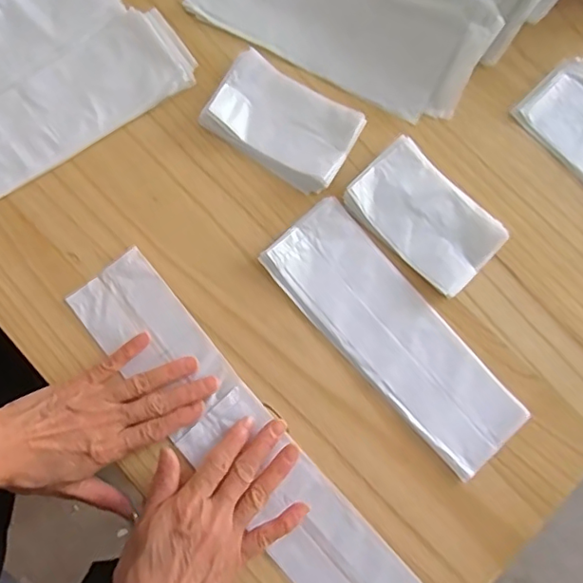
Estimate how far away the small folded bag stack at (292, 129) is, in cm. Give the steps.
Endpoints: (219, 84), (345, 160)
Actual size ~ 13.2 cm
Size in pixels = sqrt((345 - 219)**2 + (160 - 84)**2) = 147 px
Focal length ~ 550 px
Distance = focal length * actual size / size in pixels = 550 * 13.2 / 147 = 49.4 cm
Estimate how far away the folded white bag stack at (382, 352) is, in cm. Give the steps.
Endpoints: (291, 226), (496, 453)
Actual size ~ 26.0 cm
Size in pixels = sqrt((496 - 291)**2 + (453 - 226)**2) = 306 px
Distance = focal length * actual size / size in pixels = 550 * 26.0 / 306 = 46.7 cm
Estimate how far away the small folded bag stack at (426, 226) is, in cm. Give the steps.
Endpoints: (368, 165), (479, 270)
Actual size ~ 13.5 cm
Size in pixels = sqrt((479 - 368)**2 + (270 - 165)**2) = 153 px
Distance = focal length * actual size / size in pixels = 550 * 13.5 / 153 = 48.5 cm
